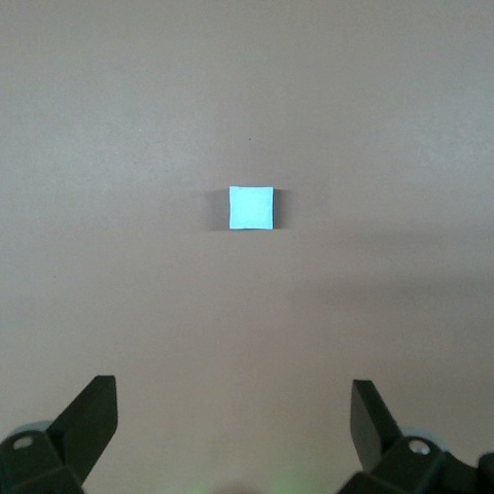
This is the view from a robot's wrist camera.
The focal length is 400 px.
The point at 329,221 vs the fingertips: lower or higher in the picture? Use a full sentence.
The point at 329,221 is higher in the picture.
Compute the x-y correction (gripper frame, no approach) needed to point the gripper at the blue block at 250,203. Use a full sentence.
The in-plane displacement from the gripper axis to the blue block at 250,203 amounts to 0.3 cm left and 9.4 cm up.
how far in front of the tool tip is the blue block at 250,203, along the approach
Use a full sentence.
For the fingertips to be even with the blue block at 250,203, the arm must advance 40.4 cm.
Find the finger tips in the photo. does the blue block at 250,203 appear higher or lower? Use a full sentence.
In the photo, the blue block at 250,203 appears higher than the finger tips.
